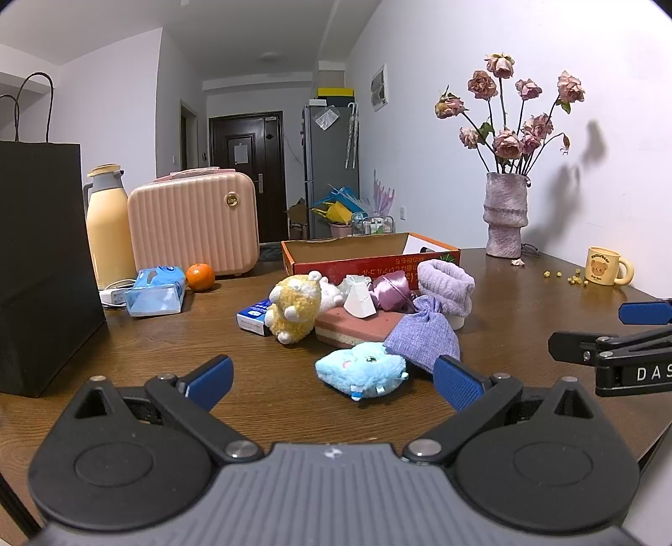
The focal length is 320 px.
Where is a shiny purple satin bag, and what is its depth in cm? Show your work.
Location: (391, 290)
Edge pixels: (373, 299), (410, 289)
Apparent span = √((410 - 373)² + (299 - 289)²) = 38 px
True span ≈ 5.0 cm
Depth = focal length · true span / apparent span = 320 · 5.0 / 38 = 42.1 cm
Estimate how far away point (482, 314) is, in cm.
46.4
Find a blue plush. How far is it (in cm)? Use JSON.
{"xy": [361, 369], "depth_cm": 28.2}
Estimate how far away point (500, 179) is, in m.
0.739
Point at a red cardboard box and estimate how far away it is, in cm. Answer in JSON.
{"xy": [370, 265], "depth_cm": 54.3}
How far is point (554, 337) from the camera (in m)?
0.158
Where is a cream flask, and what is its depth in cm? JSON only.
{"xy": [106, 223], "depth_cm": 59.4}
